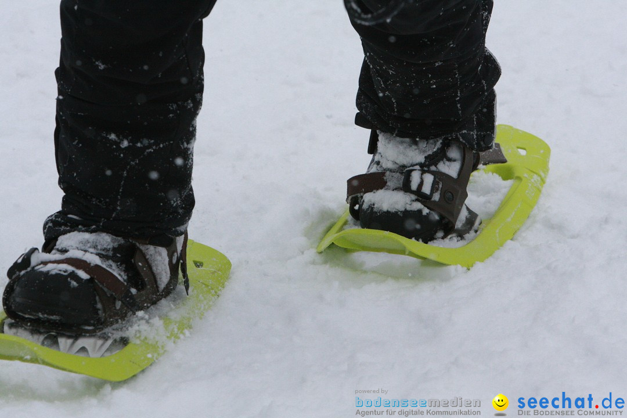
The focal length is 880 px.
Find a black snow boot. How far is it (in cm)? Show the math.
Location: (415, 188)
Opposite edges: (348, 186), (465, 190)
Apparent size = sqrt((465 - 348)^2 + (190 - 186)^2) = 117 px
Physical size: about 13.9 cm
Depth = focal length * physical size / apparent size = 880 * 13.9 / 117 = 104.5 cm
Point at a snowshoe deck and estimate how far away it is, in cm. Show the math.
Location: (492, 228)
Opposite edges: (319, 251), (548, 170)
Apparent size = sqrt((548 - 319)^2 + (251 - 170)^2) = 243 px
Physical size: about 29.6 cm
Depth = focal length * physical size / apparent size = 880 * 29.6 / 243 = 107.2 cm
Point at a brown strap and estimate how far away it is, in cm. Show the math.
Location: (440, 181)
Opposite edges: (347, 183), (465, 188)
Apparent size = sqrt((465 - 347)^2 + (188 - 183)^2) = 118 px
Physical size: about 13.7 cm
Depth = focal length * physical size / apparent size = 880 * 13.7 / 118 = 102.2 cm
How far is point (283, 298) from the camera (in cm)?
97.6
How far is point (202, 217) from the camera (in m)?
1.148
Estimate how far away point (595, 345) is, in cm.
83.5
